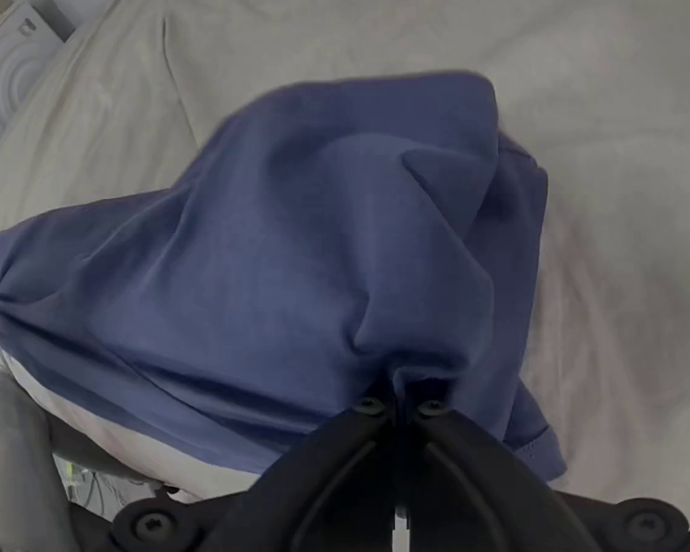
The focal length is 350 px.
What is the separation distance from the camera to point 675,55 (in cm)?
11.2

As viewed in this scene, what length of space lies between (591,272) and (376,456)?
108 millimetres

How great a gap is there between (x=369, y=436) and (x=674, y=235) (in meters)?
0.148

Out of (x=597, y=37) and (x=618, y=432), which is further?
(x=597, y=37)

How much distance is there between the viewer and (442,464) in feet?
0.232

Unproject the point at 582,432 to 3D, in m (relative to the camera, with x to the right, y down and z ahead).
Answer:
(0.087, 0.064, 0.104)

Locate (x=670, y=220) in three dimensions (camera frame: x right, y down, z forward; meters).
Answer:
(0.141, -0.020, 0.105)

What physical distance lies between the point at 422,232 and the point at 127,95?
38.8cm

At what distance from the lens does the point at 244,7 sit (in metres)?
0.285

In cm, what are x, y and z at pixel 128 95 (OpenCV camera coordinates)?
(-25.2, -19.0, 31.1)

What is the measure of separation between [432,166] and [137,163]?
25.6 centimetres

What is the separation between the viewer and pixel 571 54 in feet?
0.461

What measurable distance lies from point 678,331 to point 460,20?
21.8 cm

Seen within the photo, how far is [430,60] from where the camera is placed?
17.2 centimetres

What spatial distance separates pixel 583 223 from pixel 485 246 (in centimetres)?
4.6

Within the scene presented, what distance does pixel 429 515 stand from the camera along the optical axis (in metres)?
0.076

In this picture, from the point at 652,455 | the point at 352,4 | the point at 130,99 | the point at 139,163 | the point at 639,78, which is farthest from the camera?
the point at 130,99

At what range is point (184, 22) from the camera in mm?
328

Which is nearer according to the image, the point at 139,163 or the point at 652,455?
the point at 652,455

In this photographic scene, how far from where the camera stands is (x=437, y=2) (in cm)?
18.8

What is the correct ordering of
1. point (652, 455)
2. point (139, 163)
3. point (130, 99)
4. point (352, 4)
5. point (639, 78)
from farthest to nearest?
point (130, 99)
point (139, 163)
point (352, 4)
point (639, 78)
point (652, 455)

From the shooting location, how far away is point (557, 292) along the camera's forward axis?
0.120 metres

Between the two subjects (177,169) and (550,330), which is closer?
(550,330)
